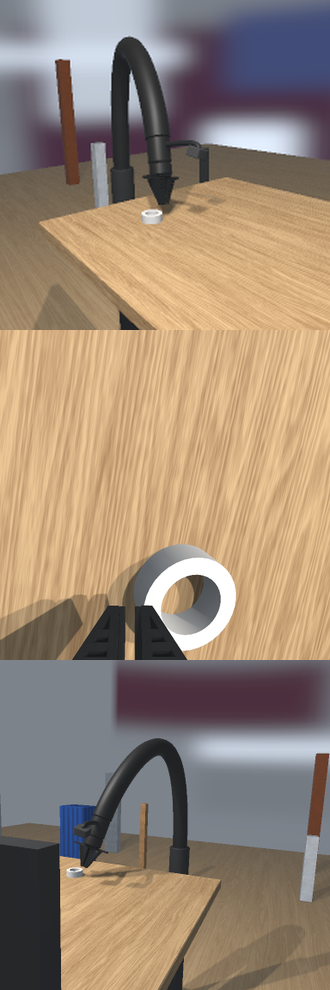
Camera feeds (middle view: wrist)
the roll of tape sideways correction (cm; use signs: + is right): +4.1
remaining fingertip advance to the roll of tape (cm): 2.8
